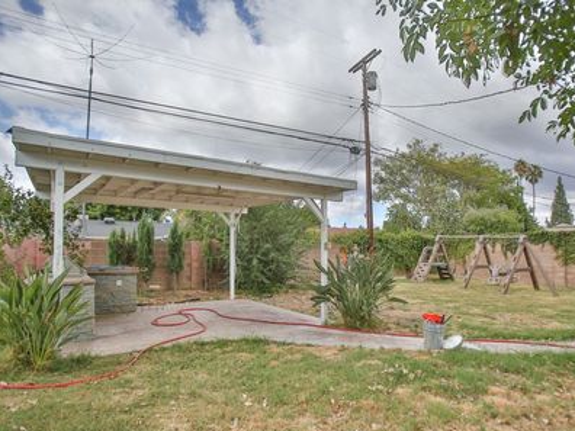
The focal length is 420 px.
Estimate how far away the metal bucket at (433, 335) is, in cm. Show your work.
Opposite edges: (433, 322), (433, 349)
Physical span: about 32.0 cm
Apparent span = 349 - 322 = 27 px
Depth = focal length * physical span / apparent span = 420 * 32.0 / 27 = 497.8 cm
